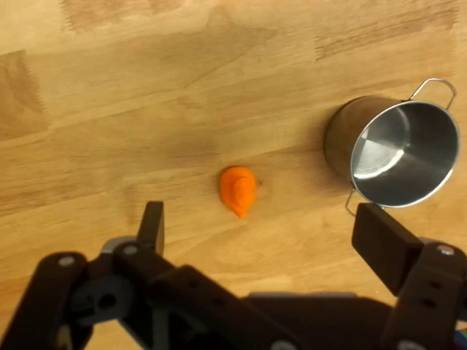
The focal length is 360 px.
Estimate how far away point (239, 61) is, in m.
0.34
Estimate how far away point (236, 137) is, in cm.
36.6
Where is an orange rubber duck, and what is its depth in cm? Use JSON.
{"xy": [237, 185], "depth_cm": 35.6}
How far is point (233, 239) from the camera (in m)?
0.41
